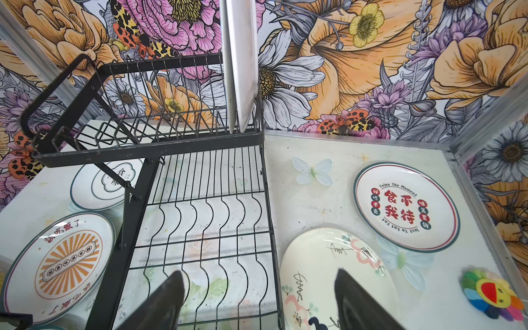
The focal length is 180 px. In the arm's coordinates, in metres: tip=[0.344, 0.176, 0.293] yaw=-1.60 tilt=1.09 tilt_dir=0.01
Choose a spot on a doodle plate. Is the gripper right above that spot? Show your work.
Doodle plate: at (314, 257)
Going straight down, the gripper lands at: (267, 305)
Offset right in the picture ~ 0.094 m
Offset up in the picture ~ 0.074 m
Picture right, in the arm's axes = (cos(yaw), sin(yaw)) = (cos(-1.60), sin(-1.60)) = (-0.029, -1.000)
Picture up, in the arm's axes = (-sin(yaw), cos(yaw)) = (1.000, -0.029)
Move = offset right * picture right + offset up * picture up = 0.094 * (-0.029, -1.000) + 0.074 * (1.000, -0.029) = (0.071, -0.096) m
Target = tip + move = (0.344, 0.176) + (0.071, -0.096) = (0.415, 0.080) m
Length of the move = sqrt(0.071**2 + (-0.096)**2) = 0.119 m
Lined up (within 0.02 m)? 0.119 >= 0.02, so no
